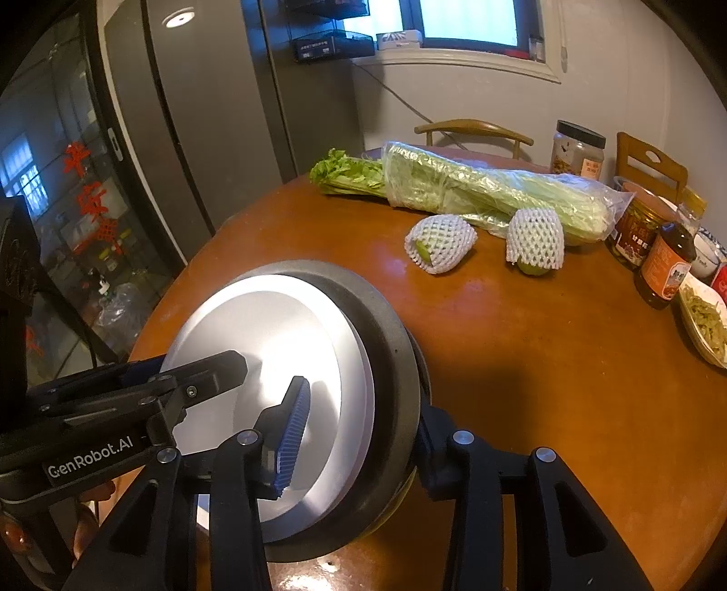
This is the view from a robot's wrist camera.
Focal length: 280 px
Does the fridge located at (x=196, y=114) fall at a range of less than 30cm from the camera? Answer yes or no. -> No.
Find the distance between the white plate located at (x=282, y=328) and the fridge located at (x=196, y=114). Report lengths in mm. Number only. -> 986
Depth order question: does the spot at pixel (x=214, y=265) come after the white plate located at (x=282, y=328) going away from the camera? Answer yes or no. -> Yes.
